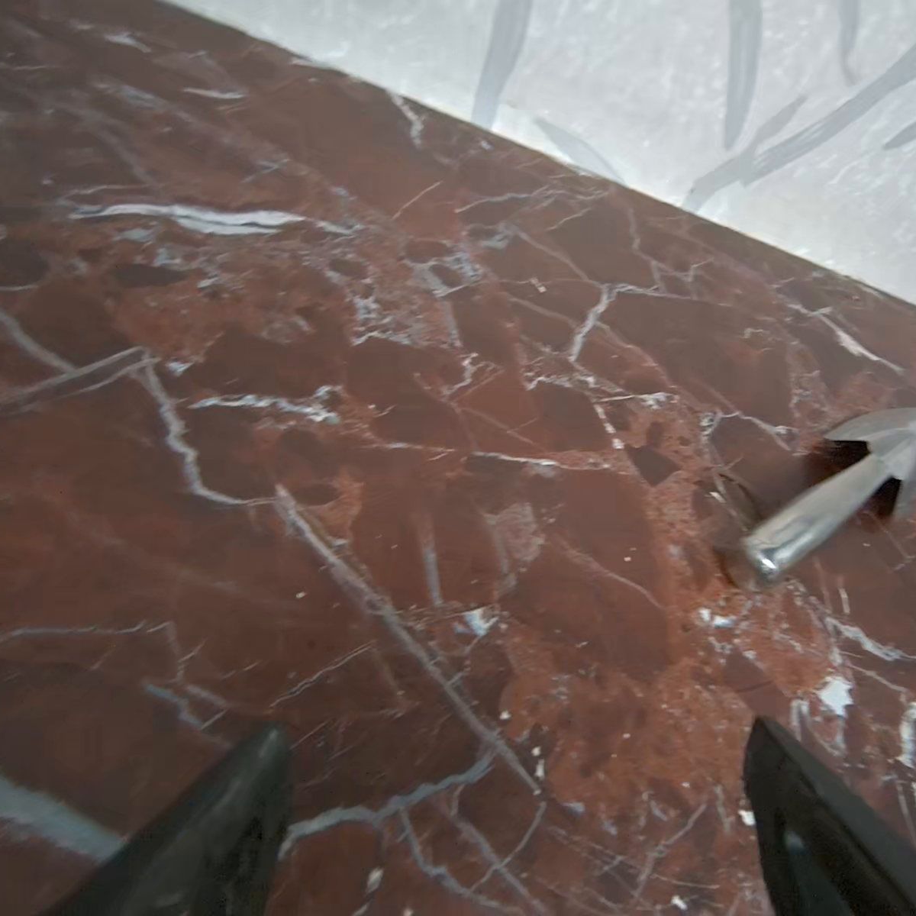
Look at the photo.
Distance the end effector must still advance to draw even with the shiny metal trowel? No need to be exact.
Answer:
24 cm or so.
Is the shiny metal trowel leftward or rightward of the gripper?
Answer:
Right, judging by the image.
